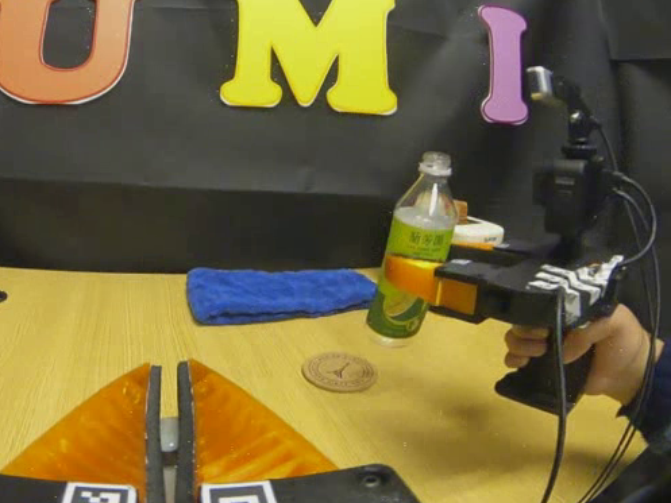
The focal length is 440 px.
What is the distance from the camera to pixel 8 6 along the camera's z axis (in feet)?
1.586

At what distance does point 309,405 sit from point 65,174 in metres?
0.554

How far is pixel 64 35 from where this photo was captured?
1.792 ft

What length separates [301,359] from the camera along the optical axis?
51.1 cm

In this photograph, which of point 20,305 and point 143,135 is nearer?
point 20,305

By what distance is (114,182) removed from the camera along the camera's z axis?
0.624m

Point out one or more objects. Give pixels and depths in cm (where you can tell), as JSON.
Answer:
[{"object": "folded blue cloth", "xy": [281, 294], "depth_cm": 62.4}, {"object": "round brown coaster", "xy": [339, 371], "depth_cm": 48.9}, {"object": "bottle", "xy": [421, 231]}]

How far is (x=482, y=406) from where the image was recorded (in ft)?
1.467

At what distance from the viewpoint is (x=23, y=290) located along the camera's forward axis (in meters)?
0.525

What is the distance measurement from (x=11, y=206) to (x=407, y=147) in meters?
0.731

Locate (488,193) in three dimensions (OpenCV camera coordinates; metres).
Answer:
(0.340, -0.124, 0.894)

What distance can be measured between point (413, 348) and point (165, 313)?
0.348 meters

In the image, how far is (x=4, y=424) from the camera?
0.886ft

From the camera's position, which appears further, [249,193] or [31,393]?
[249,193]

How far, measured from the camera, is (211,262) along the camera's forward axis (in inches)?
28.70

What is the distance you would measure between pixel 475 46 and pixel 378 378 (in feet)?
2.458

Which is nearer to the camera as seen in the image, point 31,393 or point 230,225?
point 31,393

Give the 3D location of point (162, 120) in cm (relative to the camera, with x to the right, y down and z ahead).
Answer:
(-27.7, -24.7, 63.7)
